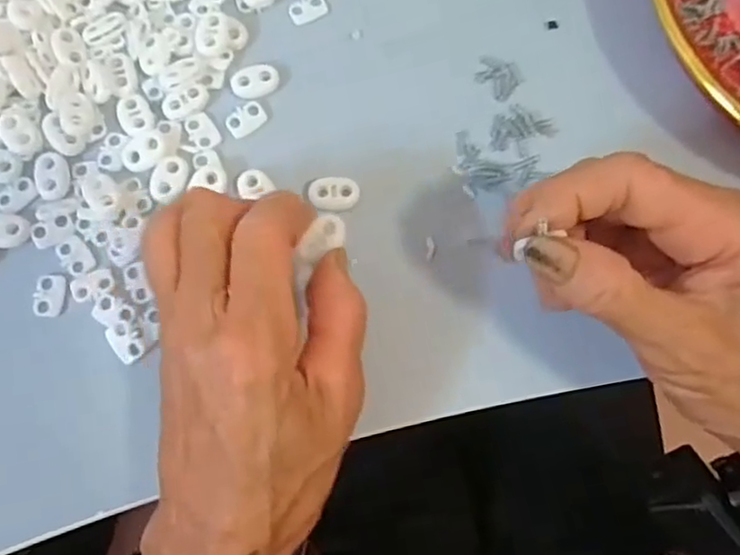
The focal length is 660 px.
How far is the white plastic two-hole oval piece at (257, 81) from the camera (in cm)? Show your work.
Edge pixels: (229, 81), (280, 81)
Real size: about 2.3 cm
Size in pixels = 280 - 229 = 51 px
Depth = focal length * real size / size in pixels = 660 * 2.3 / 51 = 29.8 cm
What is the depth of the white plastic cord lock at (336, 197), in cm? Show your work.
Edge pixels: (306, 193), (360, 193)
Real size: about 2.4 cm
Size in pixels = 360 - 306 = 54 px
Depth = focal length * real size / size in pixels = 660 * 2.4 / 54 = 29.3 cm
